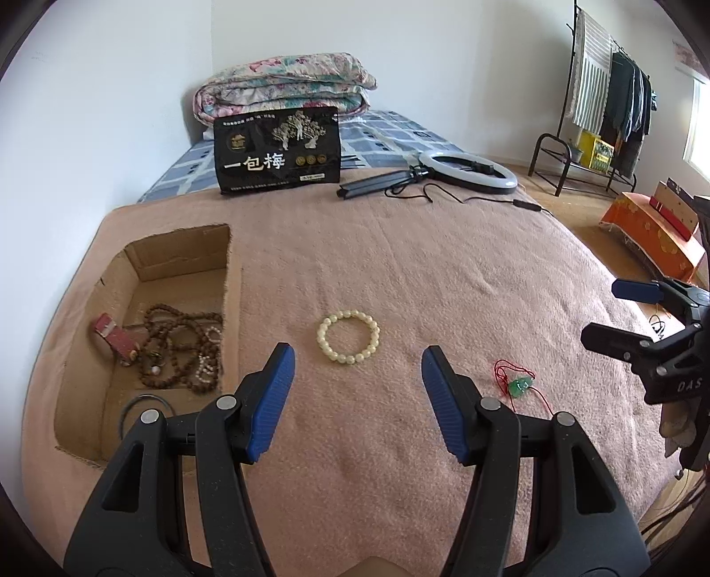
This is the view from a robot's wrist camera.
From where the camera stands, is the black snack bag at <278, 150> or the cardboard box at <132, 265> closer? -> cardboard box
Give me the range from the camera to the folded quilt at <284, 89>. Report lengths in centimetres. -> 85.5
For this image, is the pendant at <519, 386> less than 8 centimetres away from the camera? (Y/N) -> N
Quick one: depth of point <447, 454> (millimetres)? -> 172
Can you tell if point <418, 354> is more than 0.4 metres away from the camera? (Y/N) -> N
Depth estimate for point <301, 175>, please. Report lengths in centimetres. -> 47.1
